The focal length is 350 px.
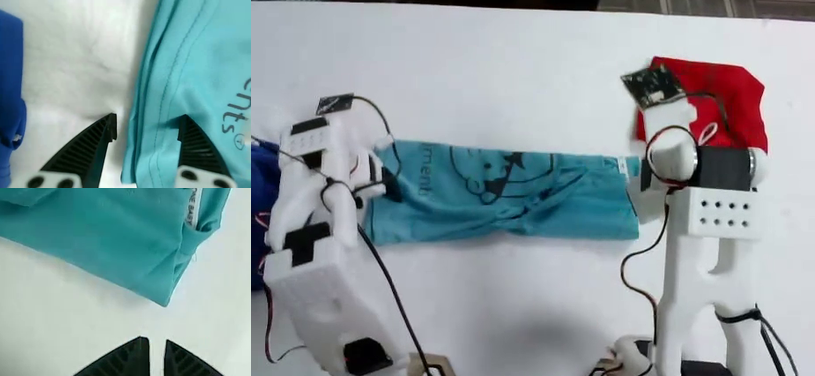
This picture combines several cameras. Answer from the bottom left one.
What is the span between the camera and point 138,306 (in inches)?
9.85

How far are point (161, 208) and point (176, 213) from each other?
10mm

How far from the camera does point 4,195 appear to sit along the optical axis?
22.8cm

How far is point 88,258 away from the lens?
0.777 ft

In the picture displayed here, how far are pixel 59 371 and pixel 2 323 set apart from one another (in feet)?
0.169

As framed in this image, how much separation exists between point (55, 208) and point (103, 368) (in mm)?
142

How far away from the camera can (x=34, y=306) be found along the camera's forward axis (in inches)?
10.02

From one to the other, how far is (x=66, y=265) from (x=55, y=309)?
0.031m

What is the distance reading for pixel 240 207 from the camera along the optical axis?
237mm

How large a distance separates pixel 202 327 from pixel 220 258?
0.051m

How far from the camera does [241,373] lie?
25.3cm

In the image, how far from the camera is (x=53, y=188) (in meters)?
0.227

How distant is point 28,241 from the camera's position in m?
0.241

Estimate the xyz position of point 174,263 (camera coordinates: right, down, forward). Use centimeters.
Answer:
(3.2, -1.2, 23.2)

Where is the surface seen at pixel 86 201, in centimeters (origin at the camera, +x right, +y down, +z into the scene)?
(-2.4, -5.0, 22.7)

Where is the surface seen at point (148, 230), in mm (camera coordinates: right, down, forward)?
(15, -33, 227)

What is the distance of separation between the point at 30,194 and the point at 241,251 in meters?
0.142

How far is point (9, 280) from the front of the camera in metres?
0.253
